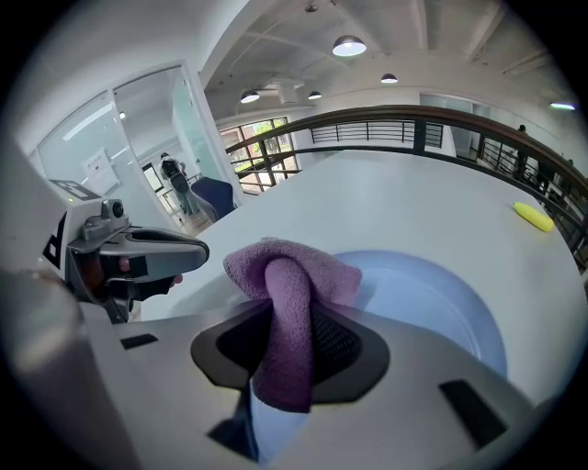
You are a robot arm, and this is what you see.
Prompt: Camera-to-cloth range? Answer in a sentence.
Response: Seen from the camera, the cloth lies at a depth of 3.5 in.

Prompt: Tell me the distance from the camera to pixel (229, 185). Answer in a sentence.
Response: From where the picture was taken, pixel (229, 185) is about 43.3 in away.

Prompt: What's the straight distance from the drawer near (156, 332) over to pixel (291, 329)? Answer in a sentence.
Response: I can't spot any drawer.

